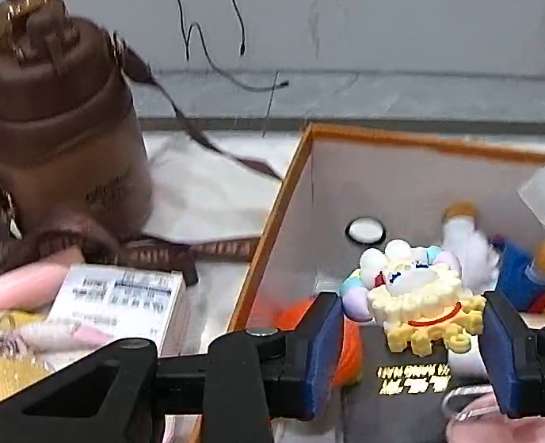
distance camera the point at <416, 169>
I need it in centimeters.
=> Approximately 29.3 cm.
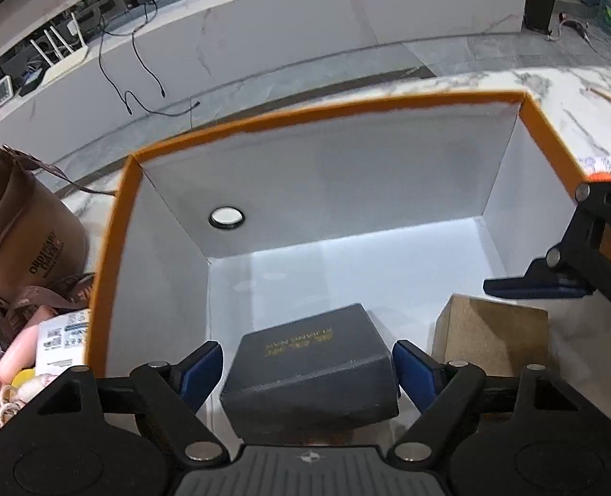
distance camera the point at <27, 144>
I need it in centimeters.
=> Approximately 100.2 cm.
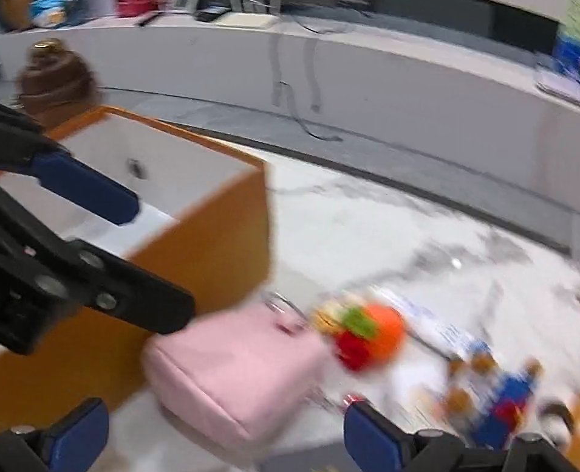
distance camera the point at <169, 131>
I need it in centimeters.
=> Approximately 38.2 cm.
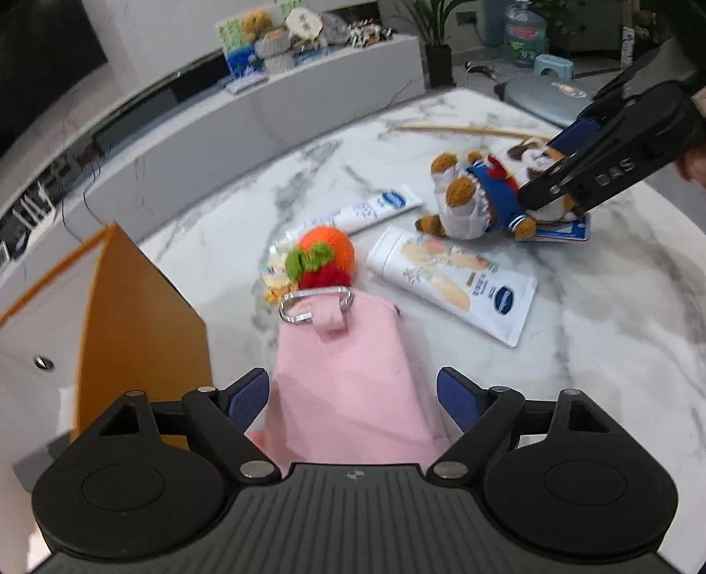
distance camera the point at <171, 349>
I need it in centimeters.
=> Approximately 17.8 cm.
